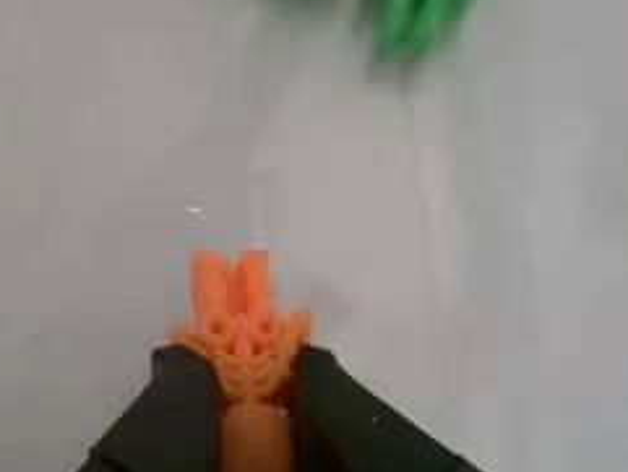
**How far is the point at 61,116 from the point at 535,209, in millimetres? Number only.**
72

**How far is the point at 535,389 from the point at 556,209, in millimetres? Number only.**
27

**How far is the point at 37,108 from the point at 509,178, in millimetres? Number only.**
72

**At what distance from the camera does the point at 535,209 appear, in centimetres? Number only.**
12.8

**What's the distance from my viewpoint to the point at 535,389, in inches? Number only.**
4.7

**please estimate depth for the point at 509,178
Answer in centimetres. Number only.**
12.9

